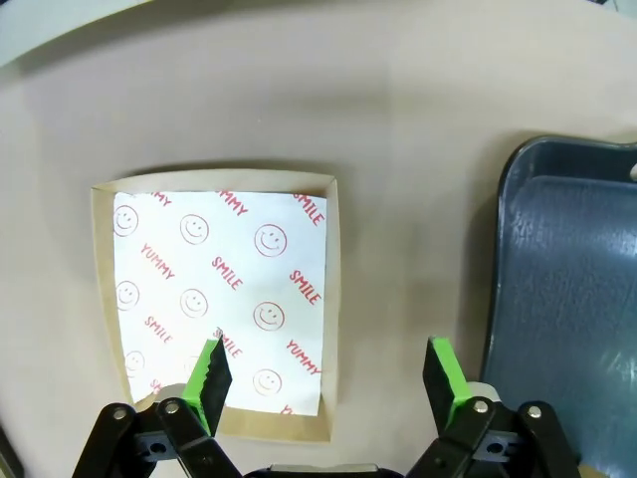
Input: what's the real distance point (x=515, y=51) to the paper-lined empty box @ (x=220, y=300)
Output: I'd say 22.0 cm.
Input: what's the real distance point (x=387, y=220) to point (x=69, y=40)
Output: I'd say 24.9 cm.
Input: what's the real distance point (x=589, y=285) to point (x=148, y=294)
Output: I'd say 27.0 cm.
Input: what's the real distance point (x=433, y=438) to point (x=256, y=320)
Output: I'd say 14.1 cm.
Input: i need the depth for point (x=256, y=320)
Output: I'd say 20.3 cm.
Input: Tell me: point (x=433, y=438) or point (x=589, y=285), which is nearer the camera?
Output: The nearer one is point (x=589, y=285).
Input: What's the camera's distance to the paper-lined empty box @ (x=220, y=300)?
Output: That's 20.2 cm.
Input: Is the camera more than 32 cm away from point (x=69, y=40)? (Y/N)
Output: N.
